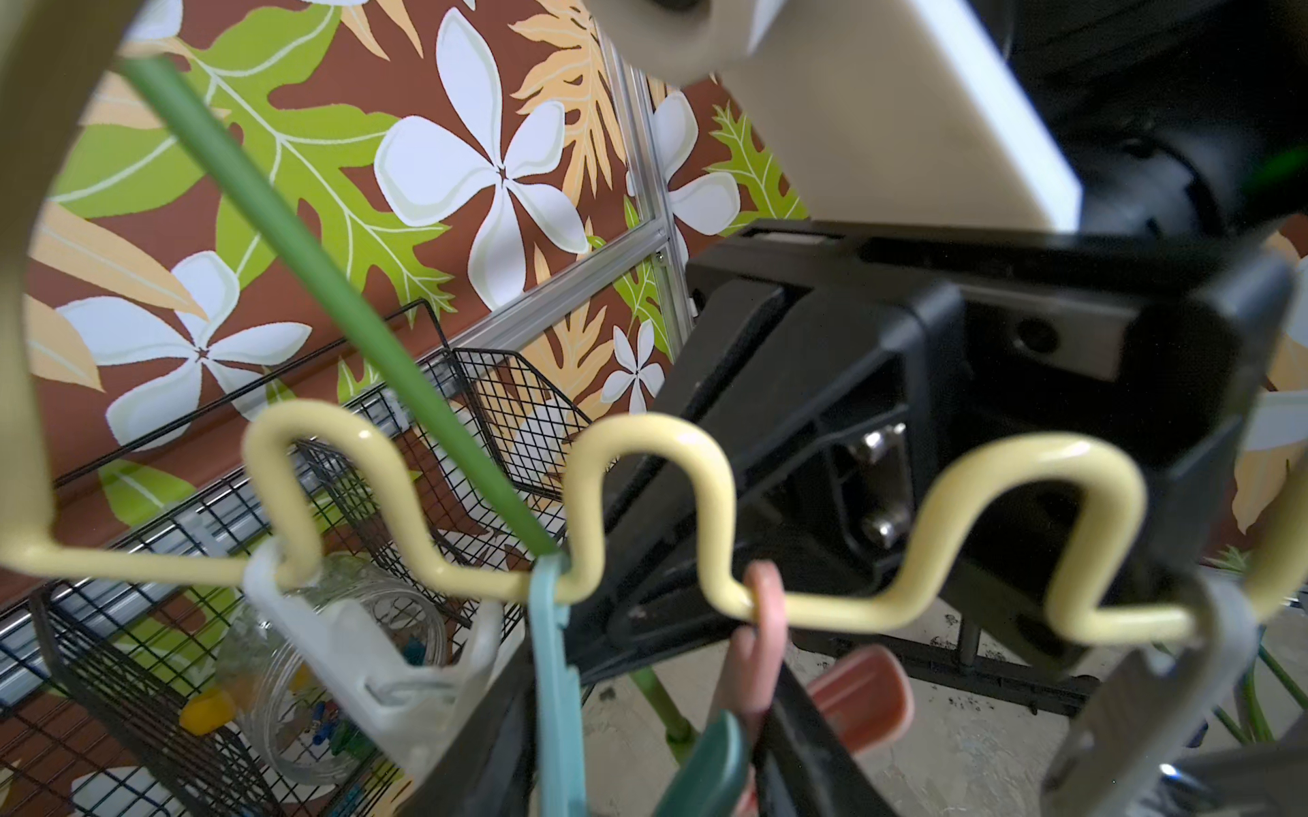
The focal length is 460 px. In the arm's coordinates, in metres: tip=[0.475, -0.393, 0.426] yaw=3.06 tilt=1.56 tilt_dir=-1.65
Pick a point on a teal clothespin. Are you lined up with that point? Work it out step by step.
Teal clothespin: at (561, 753)
Going straight down, the gripper lands at: (649, 660)
Gap right in the picture ≈ -0.011 m
Gap up in the picture ≈ -0.022 m
Picture right, in the arm's axes = (cos(yaw), sin(yaw)) = (cos(3.06), sin(3.06)) = (-0.997, 0.082)
Picture up, in the arm's axes = (-sin(yaw), cos(yaw)) = (-0.082, -0.997)
Move = gap right · picture right + gap up · picture up = -0.011 · (-0.997, 0.082) + (-0.022) · (-0.082, -0.997) = (0.013, 0.021) m
New position = tip + move = (0.475, -0.393) + (0.013, 0.021) = (0.488, -0.372) m
Length of the move = √(0.013² + 0.021²) = 0.025 m
Lined up (within 0.02 m)? 0.025 ≥ 0.02, so no
